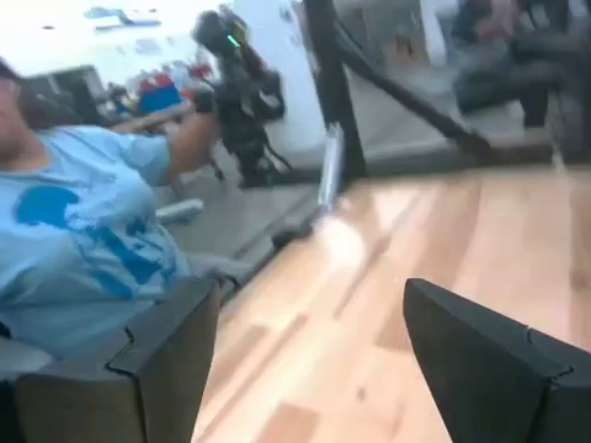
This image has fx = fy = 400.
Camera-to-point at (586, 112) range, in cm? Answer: Approx. 53.1 cm.
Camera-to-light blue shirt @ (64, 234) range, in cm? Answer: Approx. 65.7 cm.
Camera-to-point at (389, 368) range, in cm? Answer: Approx. 31.5 cm.
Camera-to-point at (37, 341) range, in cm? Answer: Approx. 66.5 cm.
